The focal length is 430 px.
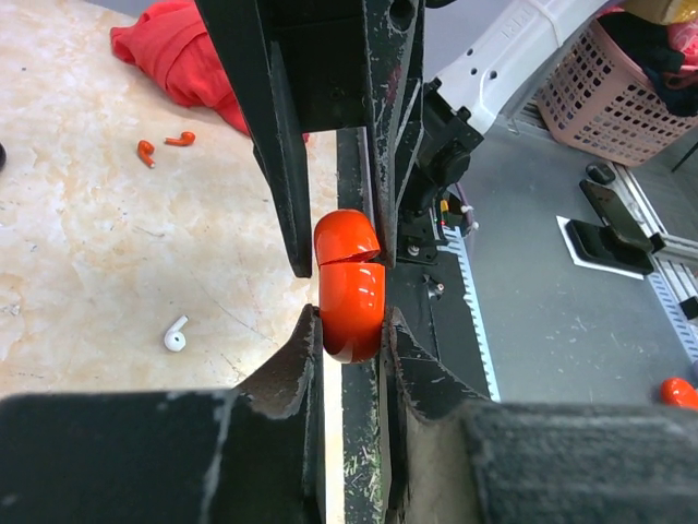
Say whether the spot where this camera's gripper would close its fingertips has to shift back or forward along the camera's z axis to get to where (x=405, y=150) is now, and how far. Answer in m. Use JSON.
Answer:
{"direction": "forward", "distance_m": 0.030}

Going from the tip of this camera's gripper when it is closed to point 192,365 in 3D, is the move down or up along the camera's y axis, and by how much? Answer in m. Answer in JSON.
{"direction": "down", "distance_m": 0.064}

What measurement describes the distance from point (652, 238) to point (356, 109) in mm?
714

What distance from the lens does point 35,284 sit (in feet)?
1.104

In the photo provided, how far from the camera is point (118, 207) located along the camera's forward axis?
0.402 meters

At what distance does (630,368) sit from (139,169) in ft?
2.026

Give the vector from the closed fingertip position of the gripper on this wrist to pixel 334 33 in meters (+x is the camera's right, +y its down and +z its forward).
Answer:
(-0.008, -0.104, 0.007)

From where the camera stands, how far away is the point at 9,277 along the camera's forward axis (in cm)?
33.3

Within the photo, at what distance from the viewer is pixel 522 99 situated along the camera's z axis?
770mm

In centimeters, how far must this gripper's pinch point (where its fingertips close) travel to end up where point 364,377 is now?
27.2

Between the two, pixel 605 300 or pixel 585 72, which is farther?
pixel 585 72

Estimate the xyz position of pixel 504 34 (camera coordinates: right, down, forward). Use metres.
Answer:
(0.139, -0.212, 0.393)

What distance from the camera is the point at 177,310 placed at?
367 mm

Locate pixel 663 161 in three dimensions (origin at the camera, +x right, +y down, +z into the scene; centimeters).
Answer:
(226.5, -74.4, 308.7)

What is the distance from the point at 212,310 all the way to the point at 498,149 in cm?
55.7

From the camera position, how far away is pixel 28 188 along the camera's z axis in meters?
0.380

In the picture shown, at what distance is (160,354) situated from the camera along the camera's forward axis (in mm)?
342

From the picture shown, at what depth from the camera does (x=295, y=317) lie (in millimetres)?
406

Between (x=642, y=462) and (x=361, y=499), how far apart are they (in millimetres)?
364

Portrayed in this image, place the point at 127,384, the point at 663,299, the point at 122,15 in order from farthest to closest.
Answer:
the point at 663,299 → the point at 122,15 → the point at 127,384

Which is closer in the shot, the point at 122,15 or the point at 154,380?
the point at 154,380

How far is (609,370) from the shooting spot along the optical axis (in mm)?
510

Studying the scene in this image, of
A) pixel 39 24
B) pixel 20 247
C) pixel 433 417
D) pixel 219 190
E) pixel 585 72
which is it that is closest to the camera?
pixel 433 417

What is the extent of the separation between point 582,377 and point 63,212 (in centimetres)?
56.5

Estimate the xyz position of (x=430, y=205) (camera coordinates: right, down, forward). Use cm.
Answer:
(9.4, -7.0, 52.9)

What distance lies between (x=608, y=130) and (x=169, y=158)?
745 mm

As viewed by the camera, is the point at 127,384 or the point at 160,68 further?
the point at 160,68
